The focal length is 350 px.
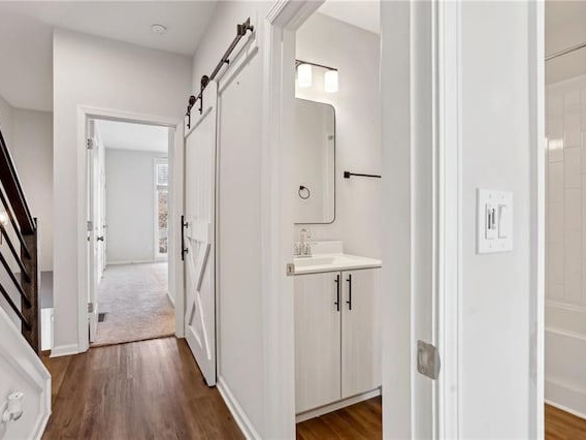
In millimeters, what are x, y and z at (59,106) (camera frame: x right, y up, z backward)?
(-1965, 951, -2951)

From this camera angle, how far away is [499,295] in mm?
697

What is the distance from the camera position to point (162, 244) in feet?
28.9

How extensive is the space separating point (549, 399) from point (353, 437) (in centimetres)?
139

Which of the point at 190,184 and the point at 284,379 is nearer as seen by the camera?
the point at 284,379

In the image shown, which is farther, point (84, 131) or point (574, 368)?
point (84, 131)

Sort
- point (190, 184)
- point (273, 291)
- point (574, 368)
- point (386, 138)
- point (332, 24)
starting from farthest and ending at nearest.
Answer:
point (190, 184)
point (332, 24)
point (574, 368)
point (273, 291)
point (386, 138)

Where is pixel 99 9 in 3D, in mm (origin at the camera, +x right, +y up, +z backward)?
(-1492, 1622, -2702)

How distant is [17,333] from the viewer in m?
1.50

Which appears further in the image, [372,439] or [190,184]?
[190,184]

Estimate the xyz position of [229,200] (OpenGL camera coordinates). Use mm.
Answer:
(-386, 117, -2121)

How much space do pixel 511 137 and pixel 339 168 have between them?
195 cm

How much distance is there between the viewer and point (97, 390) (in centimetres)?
234

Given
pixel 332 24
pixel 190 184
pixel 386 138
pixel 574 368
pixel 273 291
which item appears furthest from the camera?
pixel 190 184

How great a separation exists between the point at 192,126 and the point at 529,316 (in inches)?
111

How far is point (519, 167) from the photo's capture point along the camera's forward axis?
0.73 m

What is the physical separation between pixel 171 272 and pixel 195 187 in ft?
6.47

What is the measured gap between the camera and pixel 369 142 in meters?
2.79

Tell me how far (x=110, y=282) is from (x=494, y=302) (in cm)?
635

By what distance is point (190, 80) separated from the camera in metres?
3.43

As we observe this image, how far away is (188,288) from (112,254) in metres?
5.81

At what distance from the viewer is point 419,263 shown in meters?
0.60

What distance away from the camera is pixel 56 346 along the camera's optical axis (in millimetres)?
2924
